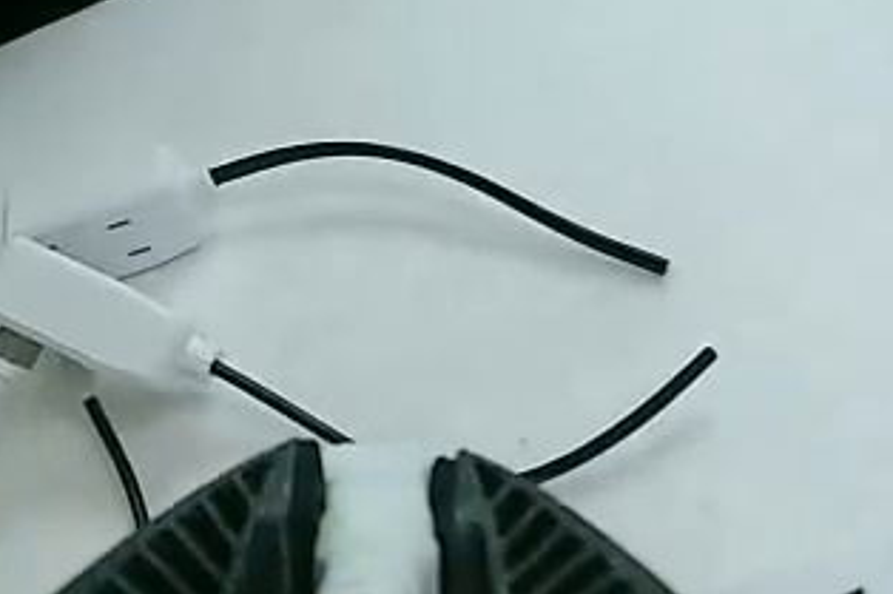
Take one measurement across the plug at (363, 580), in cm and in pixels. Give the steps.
True span ≈ 1.2 cm
Opposite edges: (316, 583), (438, 576)
Span in pixels = √((438 − 316)² + (583 − 576)²) = 122 px
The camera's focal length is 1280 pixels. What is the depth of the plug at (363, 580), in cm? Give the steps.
Depth = focal length × true span ÷ span in pixels = 1280 × 1.2 ÷ 122 = 12.6 cm
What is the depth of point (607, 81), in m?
0.34
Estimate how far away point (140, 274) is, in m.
0.35
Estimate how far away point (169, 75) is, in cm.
39.7
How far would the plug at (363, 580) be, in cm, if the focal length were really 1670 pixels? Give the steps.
Depth = focal length × true span ÷ span in pixels = 1670 × 1.2 ÷ 122 = 16.4 cm
